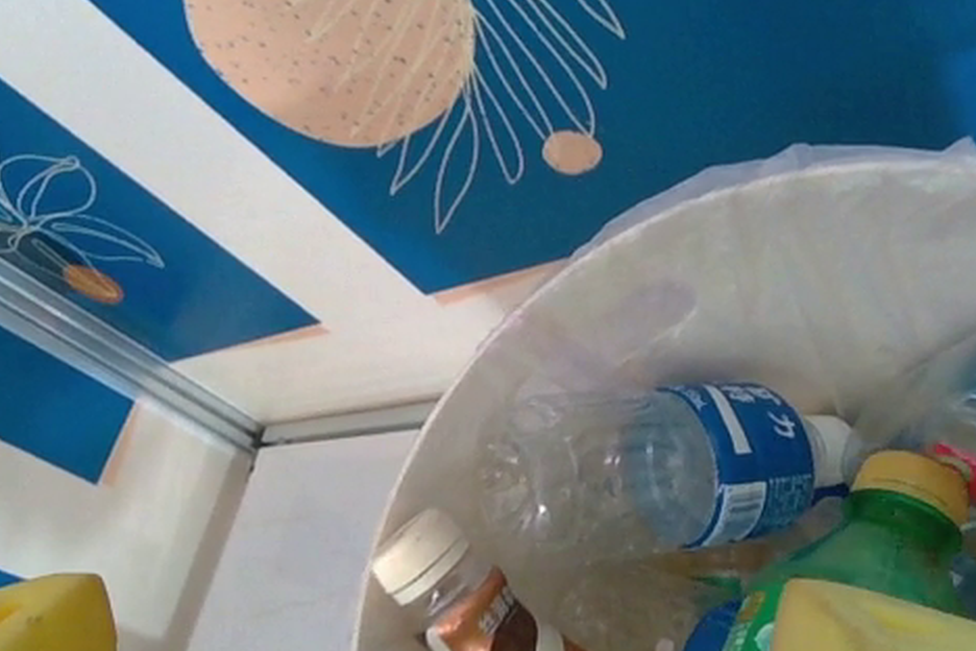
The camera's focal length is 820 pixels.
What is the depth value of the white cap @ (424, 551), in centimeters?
27.6 centimeters
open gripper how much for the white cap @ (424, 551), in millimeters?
21 millimeters
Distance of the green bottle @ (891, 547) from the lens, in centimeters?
24.3 centimeters
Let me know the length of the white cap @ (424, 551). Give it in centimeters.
3.3 centimeters
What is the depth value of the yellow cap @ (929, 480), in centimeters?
25.2 centimeters
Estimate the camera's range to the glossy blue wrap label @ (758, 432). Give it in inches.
12.1 inches
